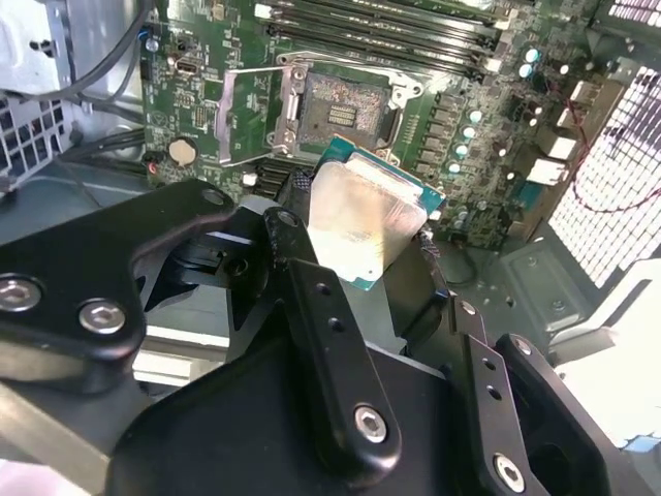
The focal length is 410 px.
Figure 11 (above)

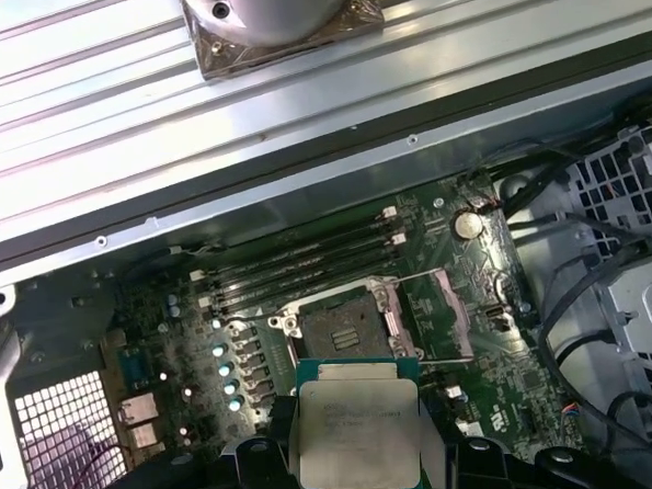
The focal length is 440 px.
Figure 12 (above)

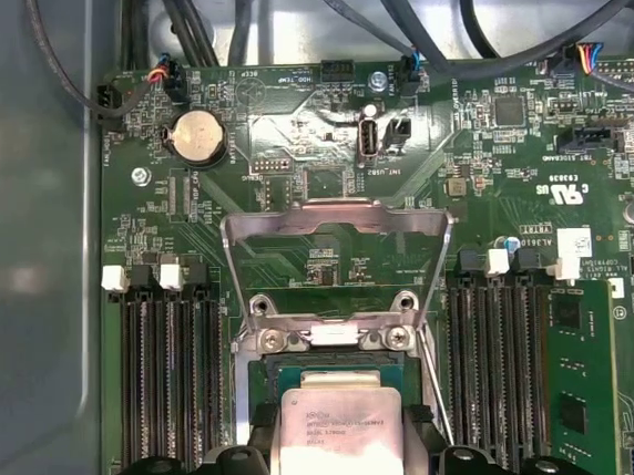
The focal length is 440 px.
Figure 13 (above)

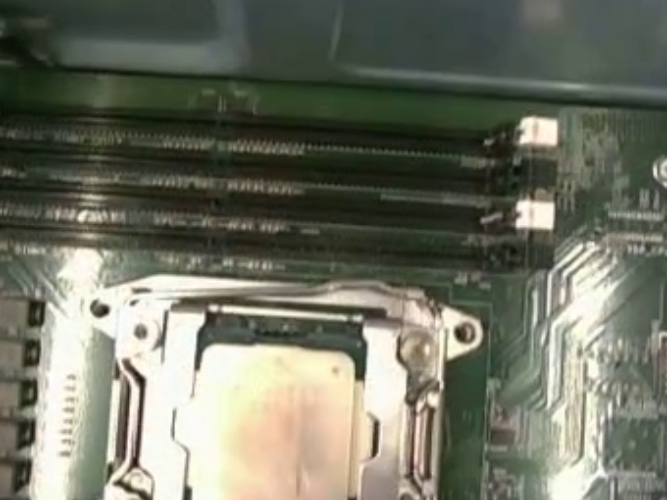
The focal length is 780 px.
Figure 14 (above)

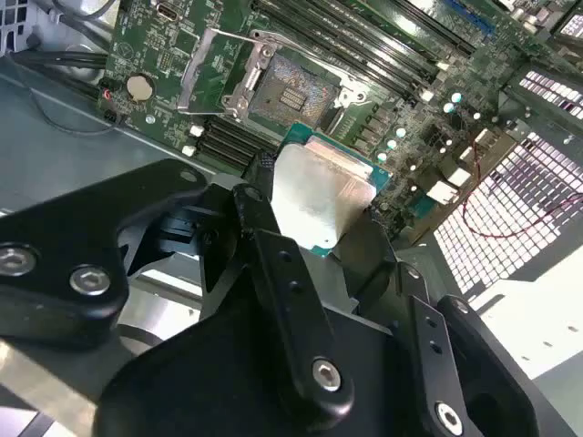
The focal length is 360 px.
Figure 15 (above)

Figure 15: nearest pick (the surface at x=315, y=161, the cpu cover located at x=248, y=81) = the surface at x=315, y=161
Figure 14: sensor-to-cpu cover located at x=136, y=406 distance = 19.1 centimetres
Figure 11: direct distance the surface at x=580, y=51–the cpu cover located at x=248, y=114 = 22.8 centimetres
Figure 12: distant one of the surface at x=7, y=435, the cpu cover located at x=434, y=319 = the cpu cover located at x=434, y=319
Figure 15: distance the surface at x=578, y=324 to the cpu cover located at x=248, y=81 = 46.3 centimetres
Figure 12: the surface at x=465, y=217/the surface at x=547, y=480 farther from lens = the surface at x=465, y=217
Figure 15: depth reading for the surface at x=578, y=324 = 42.3 centimetres
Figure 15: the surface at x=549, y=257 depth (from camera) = 21.4 centimetres
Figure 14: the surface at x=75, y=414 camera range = 19.4 centimetres
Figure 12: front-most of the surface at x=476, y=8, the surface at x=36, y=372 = the surface at x=36, y=372
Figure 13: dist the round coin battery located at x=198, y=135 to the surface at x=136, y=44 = 6.2 centimetres
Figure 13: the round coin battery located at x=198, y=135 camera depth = 16.9 centimetres
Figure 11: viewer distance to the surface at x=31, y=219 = 27.8 centimetres
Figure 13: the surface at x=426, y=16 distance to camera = 19.3 centimetres
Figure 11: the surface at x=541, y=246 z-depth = 29.5 centimetres
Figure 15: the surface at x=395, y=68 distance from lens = 27.8 centimetres
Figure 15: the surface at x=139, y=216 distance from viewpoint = 8.1 centimetres
